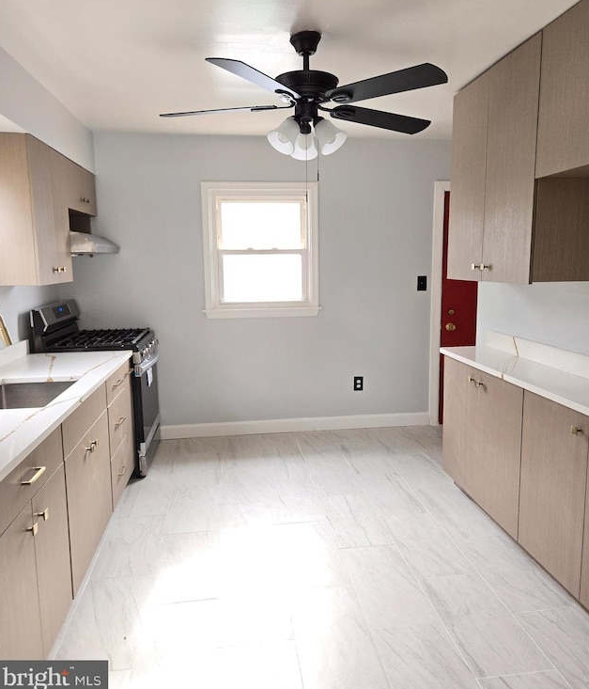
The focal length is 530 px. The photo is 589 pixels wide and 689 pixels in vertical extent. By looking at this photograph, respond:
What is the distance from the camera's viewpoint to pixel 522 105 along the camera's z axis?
2445 millimetres

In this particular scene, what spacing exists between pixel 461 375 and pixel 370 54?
175 centimetres

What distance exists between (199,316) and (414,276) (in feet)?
5.95

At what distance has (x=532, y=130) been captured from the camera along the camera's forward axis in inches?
93.6

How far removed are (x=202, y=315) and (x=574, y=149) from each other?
2.90 meters

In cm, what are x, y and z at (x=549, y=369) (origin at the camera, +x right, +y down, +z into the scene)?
(128, 13, 267)

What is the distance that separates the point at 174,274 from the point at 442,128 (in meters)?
2.31

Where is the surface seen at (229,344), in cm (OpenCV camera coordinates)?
(-53, 0, 435)

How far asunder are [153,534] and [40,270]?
1.53m

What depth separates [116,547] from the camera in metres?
2.72

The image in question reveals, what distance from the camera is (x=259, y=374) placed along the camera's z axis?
4.42 m

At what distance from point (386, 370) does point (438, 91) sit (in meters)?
2.26

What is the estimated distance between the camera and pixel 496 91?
8.68ft

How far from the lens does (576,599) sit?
218 centimetres

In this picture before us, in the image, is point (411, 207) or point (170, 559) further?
point (411, 207)

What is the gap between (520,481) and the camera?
2517 millimetres

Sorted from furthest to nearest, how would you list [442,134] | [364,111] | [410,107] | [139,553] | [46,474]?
[442,134] > [410,107] > [139,553] > [364,111] > [46,474]

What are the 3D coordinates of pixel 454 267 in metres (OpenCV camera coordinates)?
(0.96, -0.46, 3.19)

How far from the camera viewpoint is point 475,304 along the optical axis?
460 cm

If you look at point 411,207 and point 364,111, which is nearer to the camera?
point 364,111

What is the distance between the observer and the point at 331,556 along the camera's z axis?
2.63m

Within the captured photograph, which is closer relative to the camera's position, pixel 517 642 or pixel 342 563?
pixel 517 642

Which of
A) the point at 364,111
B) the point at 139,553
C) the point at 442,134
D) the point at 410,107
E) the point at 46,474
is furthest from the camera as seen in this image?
the point at 442,134
